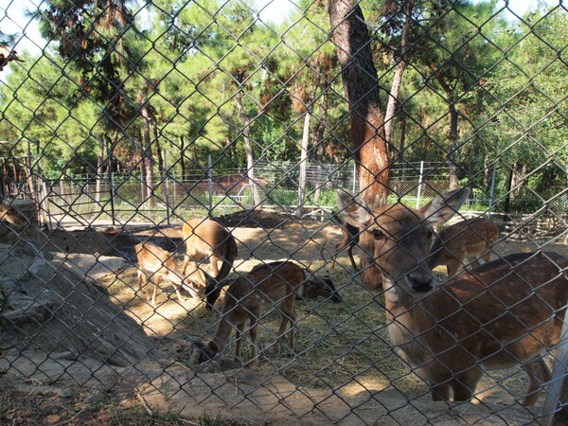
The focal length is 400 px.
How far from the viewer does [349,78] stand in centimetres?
581

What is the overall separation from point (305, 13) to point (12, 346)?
2.96 meters

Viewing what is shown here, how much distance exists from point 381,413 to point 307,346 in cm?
311

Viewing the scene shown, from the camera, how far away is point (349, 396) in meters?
3.17

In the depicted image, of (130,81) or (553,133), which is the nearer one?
(553,133)

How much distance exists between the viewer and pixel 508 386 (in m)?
3.96

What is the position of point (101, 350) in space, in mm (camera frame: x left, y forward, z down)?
(1566, 3436, 1184)

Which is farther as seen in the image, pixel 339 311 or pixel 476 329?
pixel 339 311

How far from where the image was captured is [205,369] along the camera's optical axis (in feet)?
11.3

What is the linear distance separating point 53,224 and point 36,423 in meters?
14.9

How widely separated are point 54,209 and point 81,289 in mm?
17306

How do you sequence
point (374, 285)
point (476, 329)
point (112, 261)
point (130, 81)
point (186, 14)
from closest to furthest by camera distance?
point (476, 329) → point (374, 285) → point (112, 261) → point (130, 81) → point (186, 14)

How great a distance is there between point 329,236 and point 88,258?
318 inches

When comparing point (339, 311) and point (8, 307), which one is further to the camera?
point (339, 311)

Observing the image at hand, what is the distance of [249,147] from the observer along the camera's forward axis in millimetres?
16156

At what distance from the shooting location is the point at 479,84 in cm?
147

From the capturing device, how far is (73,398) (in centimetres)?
233

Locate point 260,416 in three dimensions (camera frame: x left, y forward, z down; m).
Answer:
(0.13, 2.23, 1.13)

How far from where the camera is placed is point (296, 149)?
29703mm

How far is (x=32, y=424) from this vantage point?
2.11 m

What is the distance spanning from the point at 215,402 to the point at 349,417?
78 centimetres

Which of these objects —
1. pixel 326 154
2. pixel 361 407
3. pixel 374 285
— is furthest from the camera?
pixel 326 154

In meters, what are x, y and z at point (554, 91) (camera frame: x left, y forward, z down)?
(-6.72, 9.95, -3.03)
